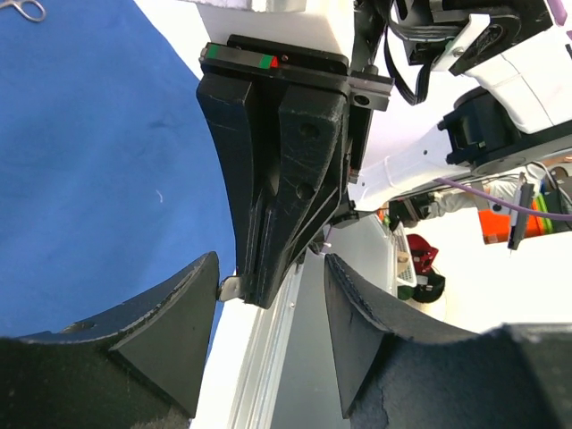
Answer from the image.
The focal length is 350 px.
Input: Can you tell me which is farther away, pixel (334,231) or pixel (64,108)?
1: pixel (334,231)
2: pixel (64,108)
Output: 1
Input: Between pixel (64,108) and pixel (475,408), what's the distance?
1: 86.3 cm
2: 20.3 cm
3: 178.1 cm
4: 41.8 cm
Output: 4
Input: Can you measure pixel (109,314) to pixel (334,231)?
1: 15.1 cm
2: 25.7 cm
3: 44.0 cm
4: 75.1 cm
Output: 4
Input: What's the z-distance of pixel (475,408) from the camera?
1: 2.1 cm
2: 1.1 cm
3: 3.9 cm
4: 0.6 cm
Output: 3
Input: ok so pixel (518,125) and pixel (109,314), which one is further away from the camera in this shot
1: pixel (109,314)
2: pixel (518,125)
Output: 2
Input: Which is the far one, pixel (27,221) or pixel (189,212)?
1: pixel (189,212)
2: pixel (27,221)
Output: 1
